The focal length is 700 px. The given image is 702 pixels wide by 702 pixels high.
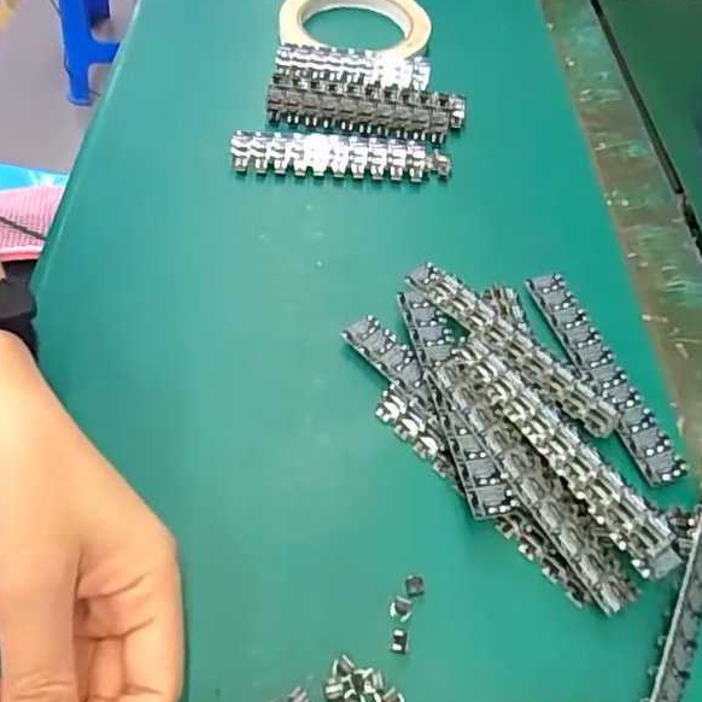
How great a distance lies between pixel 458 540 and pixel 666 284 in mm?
183

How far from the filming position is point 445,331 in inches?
12.76

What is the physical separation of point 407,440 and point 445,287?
0.08 metres

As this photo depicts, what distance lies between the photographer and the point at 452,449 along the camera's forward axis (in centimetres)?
29.2

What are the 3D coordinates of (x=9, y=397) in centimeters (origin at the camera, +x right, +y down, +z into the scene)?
(-10.6, 1.3, 21.8)

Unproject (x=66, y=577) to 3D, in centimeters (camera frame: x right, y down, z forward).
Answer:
(-8.1, 6.3, 21.0)

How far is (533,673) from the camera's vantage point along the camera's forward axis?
0.27 meters

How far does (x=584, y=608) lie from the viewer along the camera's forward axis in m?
0.28

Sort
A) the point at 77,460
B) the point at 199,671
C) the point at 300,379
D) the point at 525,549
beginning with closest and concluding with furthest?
1. the point at 77,460
2. the point at 199,671
3. the point at 525,549
4. the point at 300,379

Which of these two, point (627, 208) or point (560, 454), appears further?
point (627, 208)

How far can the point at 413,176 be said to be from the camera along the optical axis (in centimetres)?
38.9

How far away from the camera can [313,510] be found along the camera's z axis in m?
0.29

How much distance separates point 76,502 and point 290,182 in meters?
0.23

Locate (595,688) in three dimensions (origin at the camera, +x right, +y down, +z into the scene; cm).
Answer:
(8.4, 11.4, 26.5)

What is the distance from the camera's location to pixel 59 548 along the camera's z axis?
0.685 feet

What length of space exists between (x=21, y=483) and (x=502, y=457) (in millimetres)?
177

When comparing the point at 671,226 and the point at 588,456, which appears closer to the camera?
the point at 588,456

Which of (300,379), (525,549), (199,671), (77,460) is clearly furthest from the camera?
(300,379)

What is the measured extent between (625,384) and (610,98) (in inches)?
9.09

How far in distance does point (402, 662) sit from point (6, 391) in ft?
0.54

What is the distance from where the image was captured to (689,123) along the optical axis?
1.502 feet

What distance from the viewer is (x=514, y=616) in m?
0.28

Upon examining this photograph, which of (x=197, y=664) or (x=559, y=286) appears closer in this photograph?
(x=197, y=664)
